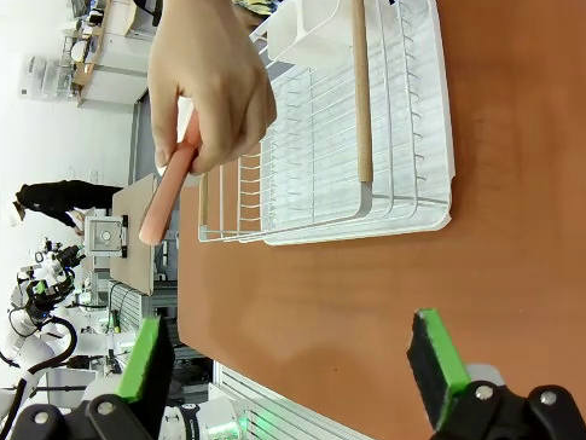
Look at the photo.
How far from the camera would you say the spot at pixel (12, 98) is?

It's 440.9 cm away.

In terms of depth, which comes first from the camera: the spot at pixel (50, 71) or the spot at pixel (201, 333)?

the spot at pixel (201, 333)

In this picture, how far from the camera is the spot at pixel (469, 51)?

That's 46.9 cm.

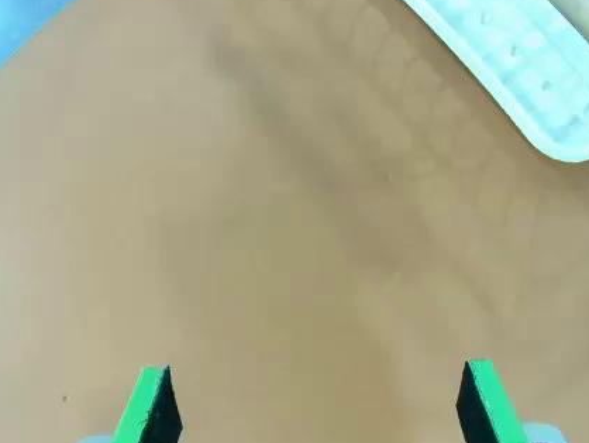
How far from the camera would you say the spot at pixel (276, 230) is?

It's 30.1 cm away.

In this picture, how far from the camera is the spot at pixel (505, 167)?

That's 28.5 cm.

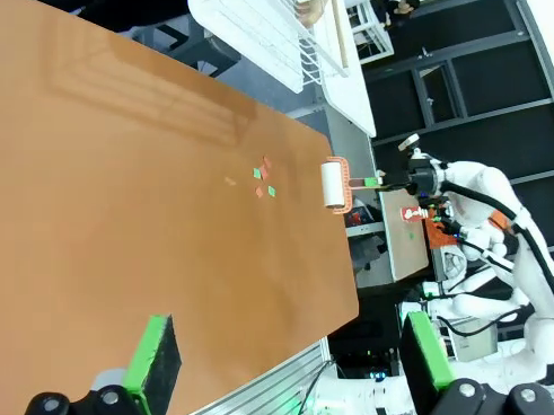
How far from the camera would you say the spot at pixel (221, 118) is?

It's 79.8 cm away.

In this picture, how far from the camera is the spot at pixel (248, 361)?

That's 70.6 cm.

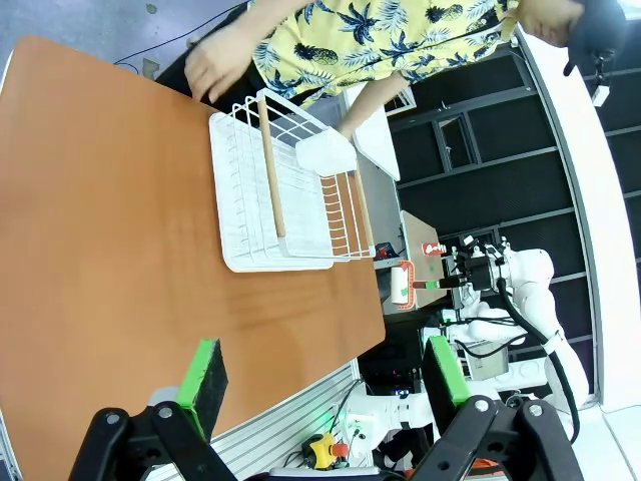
How far from the camera would you say the spot at pixel (483, 81) is?

It's 367.1 cm away.

In this picture, how far from the camera is the spot at pixel (342, 203)?

That's 117.0 cm.

